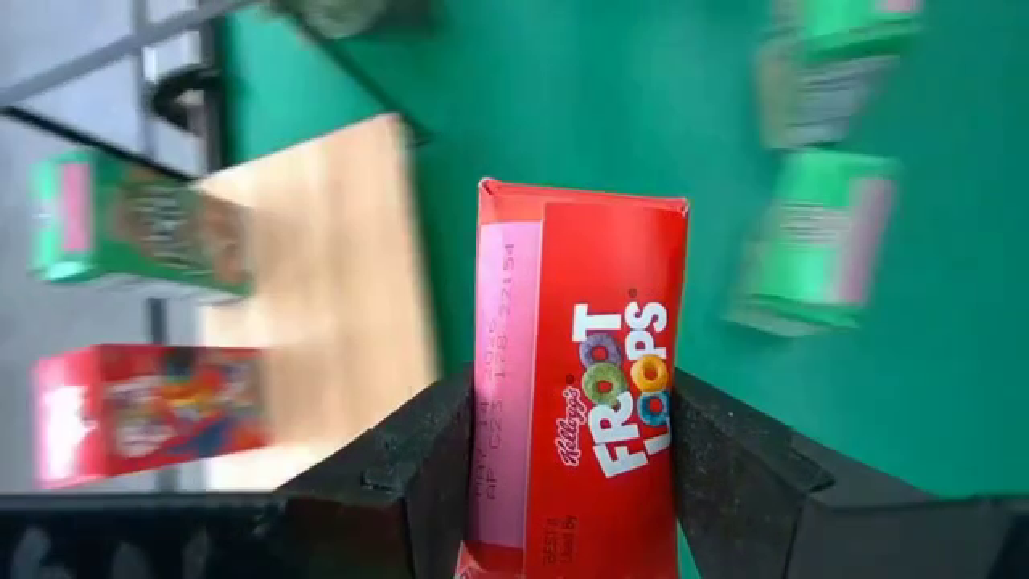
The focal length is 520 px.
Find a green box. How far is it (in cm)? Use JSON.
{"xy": [134, 232], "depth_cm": 31.4}
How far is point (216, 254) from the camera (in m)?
0.372
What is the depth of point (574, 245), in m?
0.091
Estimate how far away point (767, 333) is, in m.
0.331
